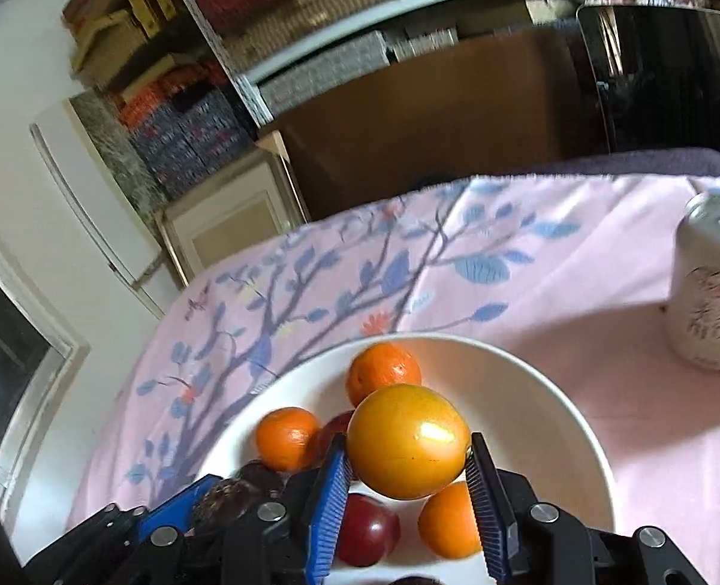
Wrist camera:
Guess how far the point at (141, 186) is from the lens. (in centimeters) 129.8 centimeters.
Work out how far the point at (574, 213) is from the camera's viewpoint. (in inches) 11.5 inches.
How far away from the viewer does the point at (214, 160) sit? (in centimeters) 123.7 centimeters.
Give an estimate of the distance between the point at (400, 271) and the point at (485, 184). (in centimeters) 15.5 centimeters.
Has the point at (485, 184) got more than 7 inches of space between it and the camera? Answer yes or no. Yes.
